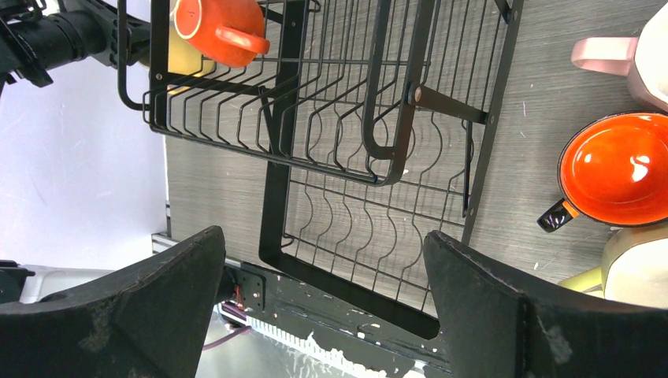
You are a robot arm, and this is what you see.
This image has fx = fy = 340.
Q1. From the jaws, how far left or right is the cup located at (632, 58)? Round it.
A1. 8 inches right

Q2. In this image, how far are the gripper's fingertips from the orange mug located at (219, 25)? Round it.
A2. 8 inches

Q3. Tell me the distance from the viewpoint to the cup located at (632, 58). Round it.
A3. 9 inches

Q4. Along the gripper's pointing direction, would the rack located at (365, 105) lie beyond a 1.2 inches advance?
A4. yes

